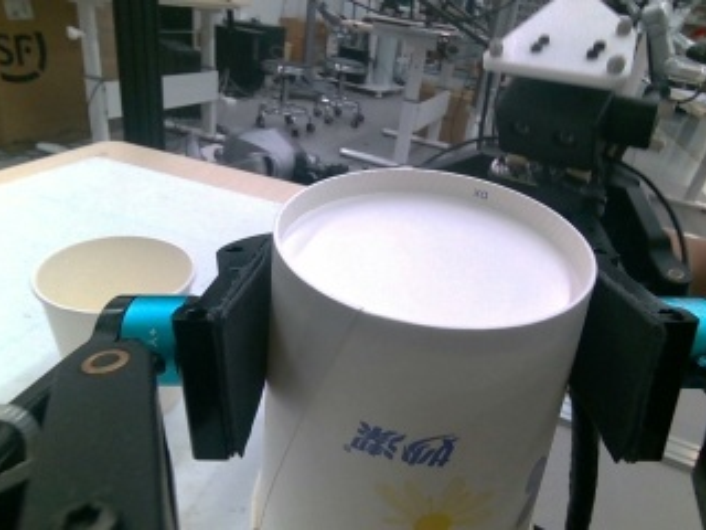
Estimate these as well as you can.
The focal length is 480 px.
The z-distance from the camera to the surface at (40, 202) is 45.7 cm.
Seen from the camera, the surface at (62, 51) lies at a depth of 221.8 cm.
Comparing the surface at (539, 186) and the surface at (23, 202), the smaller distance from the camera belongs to the surface at (539, 186).
